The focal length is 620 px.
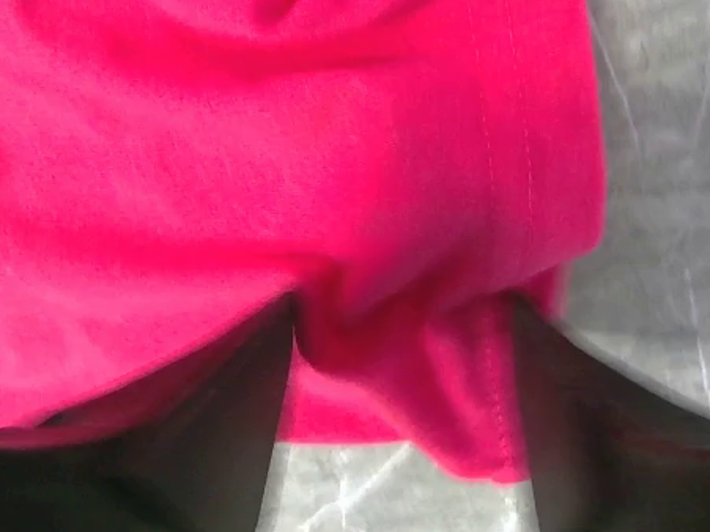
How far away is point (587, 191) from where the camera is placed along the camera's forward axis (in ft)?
0.403

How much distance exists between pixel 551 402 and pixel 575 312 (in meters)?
0.054

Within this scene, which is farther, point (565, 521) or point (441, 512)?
point (441, 512)

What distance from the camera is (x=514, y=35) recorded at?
11.1 centimetres

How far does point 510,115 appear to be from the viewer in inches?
4.66

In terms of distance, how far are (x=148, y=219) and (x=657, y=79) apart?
4.68 inches

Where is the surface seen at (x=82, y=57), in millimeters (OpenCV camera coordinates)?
(-59, -46, 139)

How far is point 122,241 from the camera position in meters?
0.160

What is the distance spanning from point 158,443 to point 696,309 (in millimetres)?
117

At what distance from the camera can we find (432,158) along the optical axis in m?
0.124

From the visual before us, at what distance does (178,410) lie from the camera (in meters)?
0.085

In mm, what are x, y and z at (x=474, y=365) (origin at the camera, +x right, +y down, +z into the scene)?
(30, 25, 152)

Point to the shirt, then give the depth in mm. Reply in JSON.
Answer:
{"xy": [221, 125], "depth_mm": 136}

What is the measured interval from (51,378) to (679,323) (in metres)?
0.175

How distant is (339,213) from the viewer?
13.4 cm

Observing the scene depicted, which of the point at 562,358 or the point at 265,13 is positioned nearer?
the point at 562,358

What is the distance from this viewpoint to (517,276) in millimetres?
135

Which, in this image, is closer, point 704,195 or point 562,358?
point 562,358
